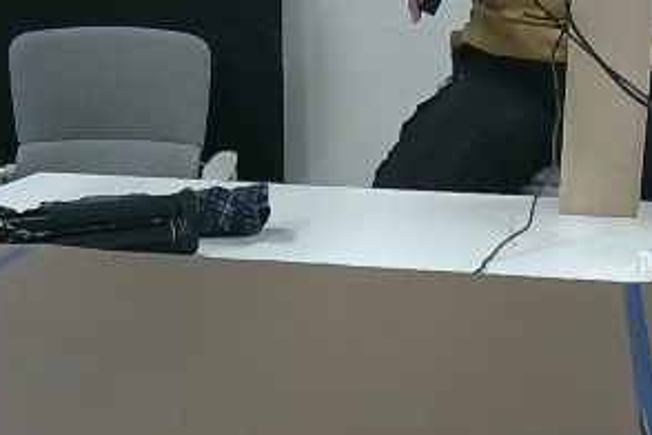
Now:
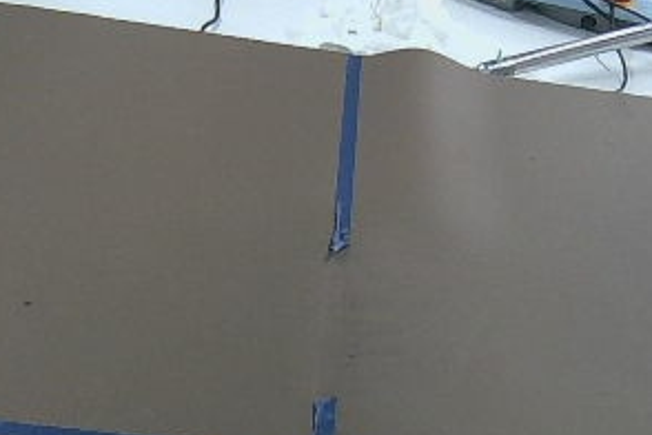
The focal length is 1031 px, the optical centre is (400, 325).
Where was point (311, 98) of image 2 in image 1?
[588, 321]
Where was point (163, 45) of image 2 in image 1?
[415, 285]
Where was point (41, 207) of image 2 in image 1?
[274, 426]
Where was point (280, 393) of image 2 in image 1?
out of view
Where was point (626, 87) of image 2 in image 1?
out of view
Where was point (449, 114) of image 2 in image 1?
out of view
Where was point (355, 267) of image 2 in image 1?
out of view
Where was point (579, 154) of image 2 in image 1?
out of view
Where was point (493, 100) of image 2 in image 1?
out of view
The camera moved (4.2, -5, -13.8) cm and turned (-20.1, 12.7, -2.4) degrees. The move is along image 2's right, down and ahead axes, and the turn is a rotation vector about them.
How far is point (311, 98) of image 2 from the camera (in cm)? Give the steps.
In image 1: (588, 321)
Lens distortion: small
Without the rotation = (588, 321) rotated by (20.1, -12.7, 2.4) degrees = (368, -51)
Parallax in y = -51 - 98 = -149 px
Pixels from centre = -51 - 325 = -376 px
Depth = (focal length · move down - pixels from centre · move ahead) / parallax = (1031 · (-5) - (-376) · (-13.8)) / (-149) = (-5155 - 5188.8) / (-149) = -10343.8 / (-149) = 69.4 cm
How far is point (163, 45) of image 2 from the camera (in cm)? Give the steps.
In image 1: (415, 285)
Lens distortion: small
Without the rotation = (415, 285) rotated by (20.1, -12.7, 2.4) degrees = (183, -110)
Parallax in y = -110 - 45 = -155 px
Pixels from centre = -110 - 325 = -435 px
Depth = (focal length · move down - pixels from centre · move ahead) / parallax = (1031 · (-5) - (-435) · (-13.8)) / (-155) = (-5155 - 6003) / (-155) = -11158 / (-155) = 72.0 cm
